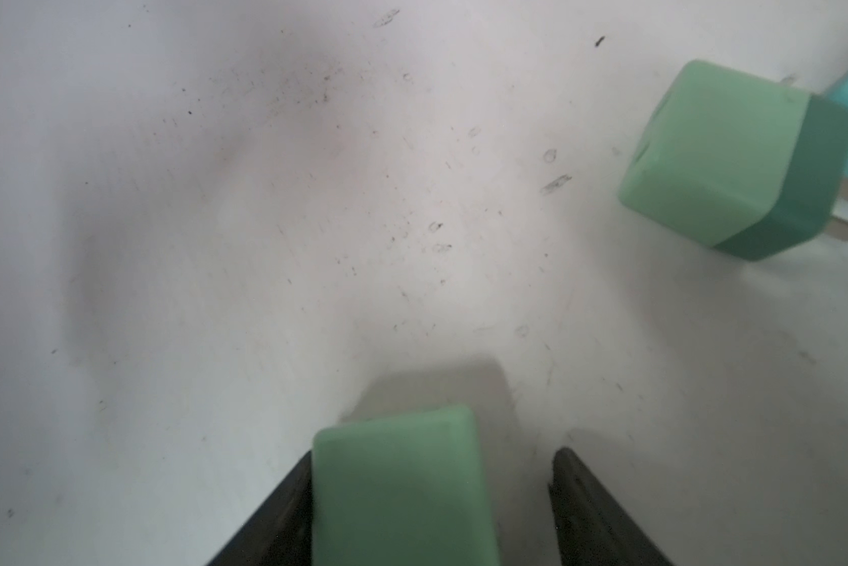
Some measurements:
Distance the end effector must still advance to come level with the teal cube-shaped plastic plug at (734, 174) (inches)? 1.1
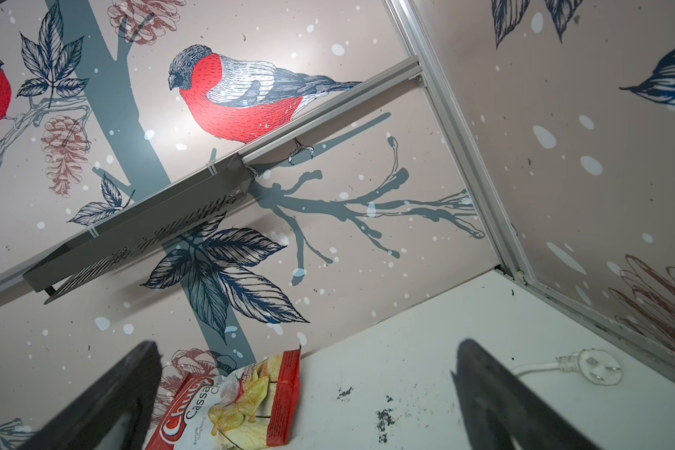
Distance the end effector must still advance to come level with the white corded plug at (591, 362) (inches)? 5.4
